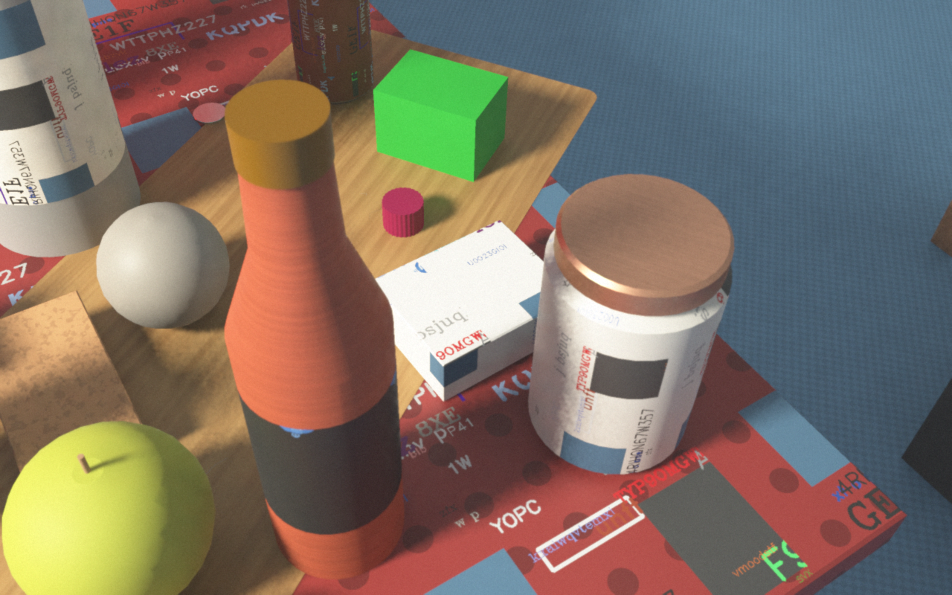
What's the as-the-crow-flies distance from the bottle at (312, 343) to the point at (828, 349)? about 1.331 meters
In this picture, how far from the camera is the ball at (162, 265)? about 0.474 meters
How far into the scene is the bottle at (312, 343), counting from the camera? about 0.316 meters
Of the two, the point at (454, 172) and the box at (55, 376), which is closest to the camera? the box at (55, 376)
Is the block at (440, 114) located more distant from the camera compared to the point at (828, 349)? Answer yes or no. no
